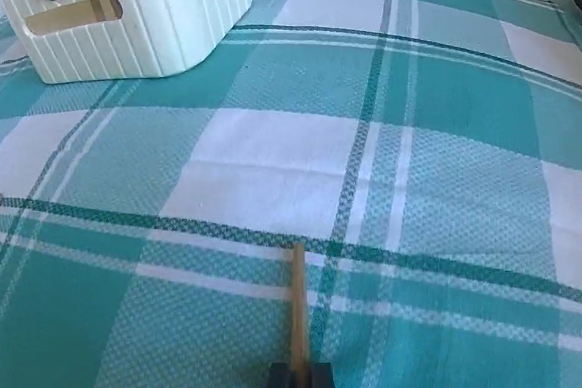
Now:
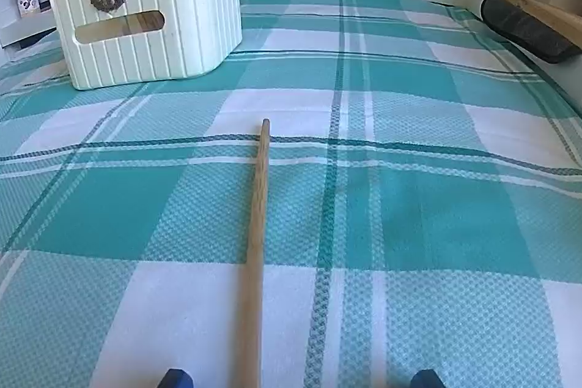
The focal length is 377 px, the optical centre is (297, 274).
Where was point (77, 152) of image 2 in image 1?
[22, 216]
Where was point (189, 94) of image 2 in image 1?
[161, 112]
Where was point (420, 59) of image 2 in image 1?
[491, 58]
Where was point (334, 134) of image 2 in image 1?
[340, 230]
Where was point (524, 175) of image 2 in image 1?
out of view
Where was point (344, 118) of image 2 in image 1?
[362, 193]
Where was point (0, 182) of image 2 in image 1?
out of view
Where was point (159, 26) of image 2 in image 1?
[118, 13]
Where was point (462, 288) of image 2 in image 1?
out of view
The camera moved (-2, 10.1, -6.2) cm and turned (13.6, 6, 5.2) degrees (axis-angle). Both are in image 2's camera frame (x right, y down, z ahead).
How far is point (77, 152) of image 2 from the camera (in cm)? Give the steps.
Same point in image 1: (22, 216)
Lens distortion: too large to triangulate
Estimated depth ≈ 21.1 cm
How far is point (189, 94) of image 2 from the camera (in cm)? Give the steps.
Same point in image 1: (161, 112)
Lens distortion: too large to triangulate
Estimated depth ≈ 25.6 cm
